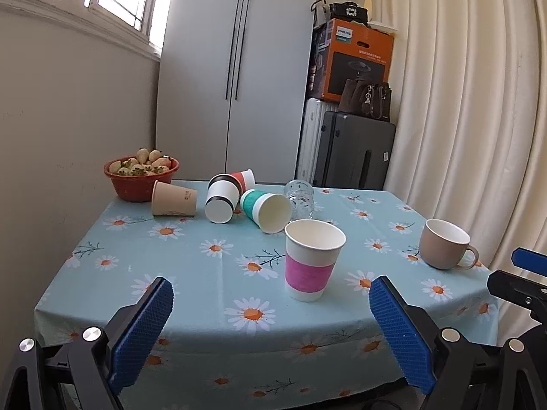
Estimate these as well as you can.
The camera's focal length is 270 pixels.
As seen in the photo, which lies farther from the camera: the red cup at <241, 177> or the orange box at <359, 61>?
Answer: The orange box is the farther one.
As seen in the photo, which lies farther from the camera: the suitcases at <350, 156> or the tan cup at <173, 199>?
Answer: The suitcases is the farther one.
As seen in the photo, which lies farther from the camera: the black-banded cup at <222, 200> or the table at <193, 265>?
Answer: The black-banded cup is the farther one.
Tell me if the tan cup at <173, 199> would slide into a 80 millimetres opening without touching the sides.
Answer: yes
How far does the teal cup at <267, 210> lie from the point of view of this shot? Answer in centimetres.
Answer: About 47.3 centimetres.
